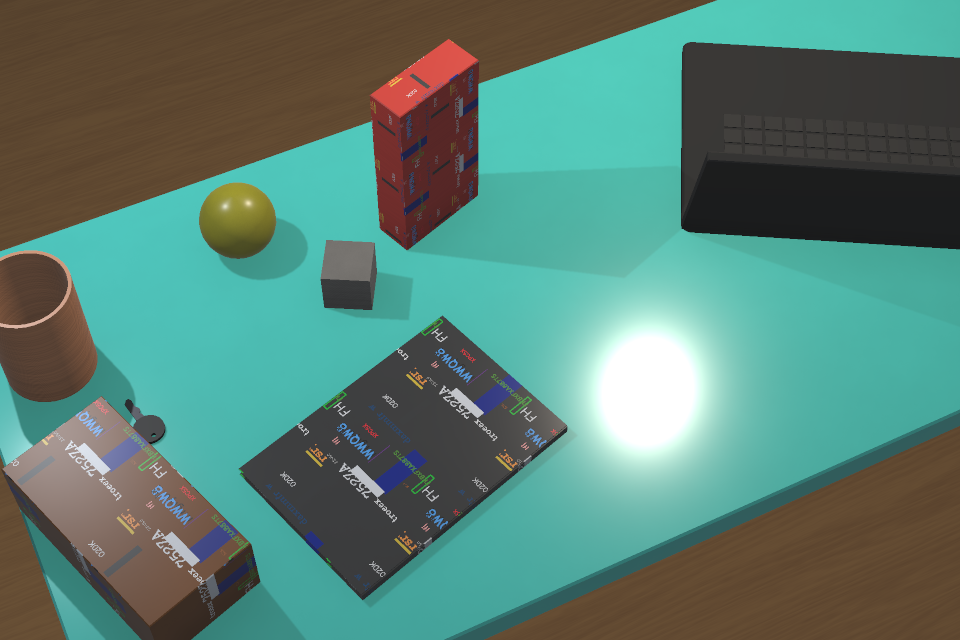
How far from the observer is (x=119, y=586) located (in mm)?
1157

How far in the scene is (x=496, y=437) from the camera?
1.29m

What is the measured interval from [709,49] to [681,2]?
1.27m

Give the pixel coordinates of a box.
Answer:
[426,143]

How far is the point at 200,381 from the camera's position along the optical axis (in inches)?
52.62

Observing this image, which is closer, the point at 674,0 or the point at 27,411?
the point at 27,411

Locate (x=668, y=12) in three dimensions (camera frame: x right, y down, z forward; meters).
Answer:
(0.326, -0.531, 2.758)

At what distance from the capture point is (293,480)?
127.1cm

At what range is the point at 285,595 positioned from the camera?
4.014ft

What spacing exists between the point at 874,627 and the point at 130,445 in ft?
3.98

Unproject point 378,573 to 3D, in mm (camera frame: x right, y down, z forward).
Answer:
(-78, 194, 1224)

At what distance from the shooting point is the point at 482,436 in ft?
4.25

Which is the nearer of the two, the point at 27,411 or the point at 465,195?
the point at 27,411

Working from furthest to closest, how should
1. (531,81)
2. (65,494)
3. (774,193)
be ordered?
1. (531,81)
2. (774,193)
3. (65,494)

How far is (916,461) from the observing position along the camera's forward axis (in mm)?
2241

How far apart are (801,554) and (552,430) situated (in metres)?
0.96

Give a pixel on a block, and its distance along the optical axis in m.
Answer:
(349, 275), 1.349 m

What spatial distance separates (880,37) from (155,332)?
0.76m

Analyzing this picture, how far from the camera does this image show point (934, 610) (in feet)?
6.92
